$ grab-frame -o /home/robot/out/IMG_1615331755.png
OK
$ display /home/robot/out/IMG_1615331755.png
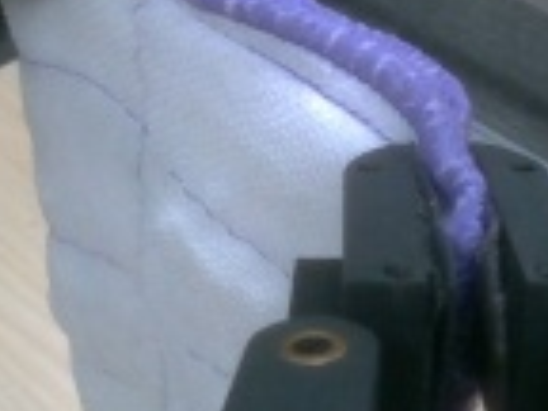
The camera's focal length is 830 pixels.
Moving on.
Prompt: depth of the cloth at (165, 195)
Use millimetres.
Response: approximately 137 millimetres

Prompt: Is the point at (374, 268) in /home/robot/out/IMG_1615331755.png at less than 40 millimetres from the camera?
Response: no

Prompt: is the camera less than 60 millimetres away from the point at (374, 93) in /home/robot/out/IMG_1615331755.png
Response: no

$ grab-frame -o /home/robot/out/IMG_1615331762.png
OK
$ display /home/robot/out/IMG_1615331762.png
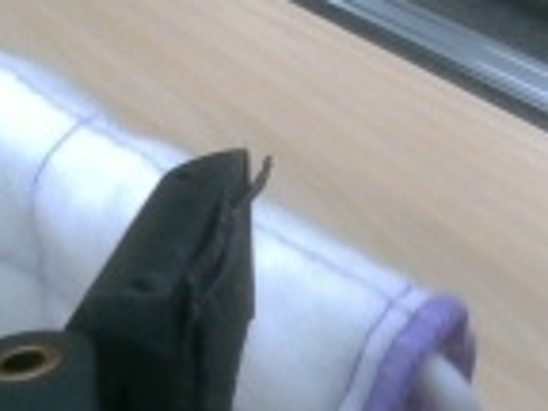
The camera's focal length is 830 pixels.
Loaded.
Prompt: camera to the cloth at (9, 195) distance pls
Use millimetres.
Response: approximately 184 millimetres

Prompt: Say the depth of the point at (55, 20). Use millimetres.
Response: approximately 503 millimetres

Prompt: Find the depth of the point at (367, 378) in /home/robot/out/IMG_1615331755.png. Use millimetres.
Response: approximately 66 millimetres

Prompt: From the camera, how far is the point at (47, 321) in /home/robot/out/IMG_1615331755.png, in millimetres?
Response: approximately 490 millimetres

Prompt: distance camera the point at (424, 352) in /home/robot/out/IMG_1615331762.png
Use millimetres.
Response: approximately 148 millimetres

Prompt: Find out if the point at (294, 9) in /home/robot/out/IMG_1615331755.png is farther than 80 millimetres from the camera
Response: yes

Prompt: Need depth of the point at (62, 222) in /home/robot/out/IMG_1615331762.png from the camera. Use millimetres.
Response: approximately 176 millimetres

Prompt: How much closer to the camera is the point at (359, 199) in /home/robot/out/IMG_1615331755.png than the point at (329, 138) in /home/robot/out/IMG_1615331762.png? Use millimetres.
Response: 341 millimetres

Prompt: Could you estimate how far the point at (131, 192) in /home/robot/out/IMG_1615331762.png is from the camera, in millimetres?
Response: approximately 168 millimetres

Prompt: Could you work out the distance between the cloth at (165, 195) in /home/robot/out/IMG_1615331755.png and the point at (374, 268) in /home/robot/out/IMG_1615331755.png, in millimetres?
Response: approximately 65 millimetres

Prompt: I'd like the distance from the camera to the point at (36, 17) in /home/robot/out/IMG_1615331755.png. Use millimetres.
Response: approximately 151 millimetres

